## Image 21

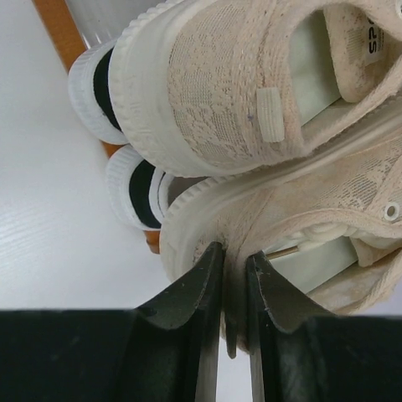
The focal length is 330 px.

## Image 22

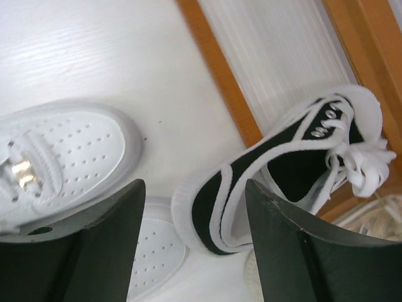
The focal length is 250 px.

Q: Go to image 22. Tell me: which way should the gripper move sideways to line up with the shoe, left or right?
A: Right.
